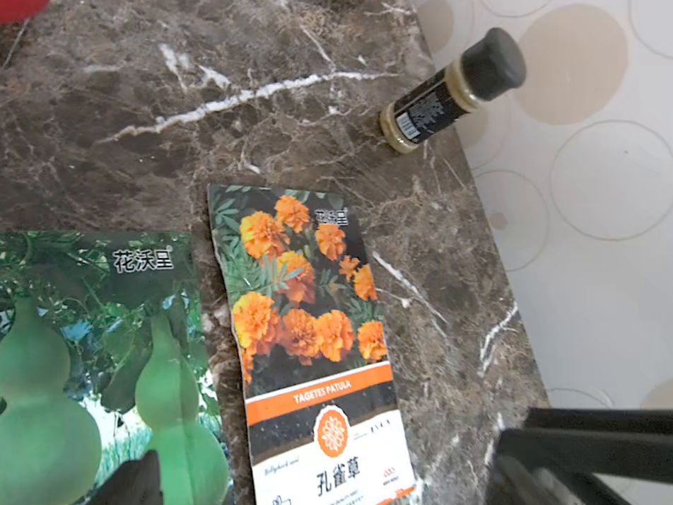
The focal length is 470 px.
Operator: What depth does the camera see the gourd packet at column 54, row 382 at? A rough figure will do.
Robot: 7 inches.
Operator: Say the depth of the surface at column 439, row 16. A rough figure will do.
Robot: 21 inches.
Operator: Looking at this photo, what's the depth of the dark-capped spice jar at column 451, row 92? A rough figure will do.
Robot: 13 inches.
Operator: Is the surface at column 180, row 233 nearer the camera than the surface at column 331, row 352 is?
Robot: Yes.
Operator: camera to the surface at column 186, row 305 longer than camera to the orange-flower packet at column 308, row 352?
Robot: No.
Operator: Can you measure the dark-capped spice jar at column 451, row 92 to the gourd packet at column 54, row 382? A rough figure will do.
Robot: 11 inches.
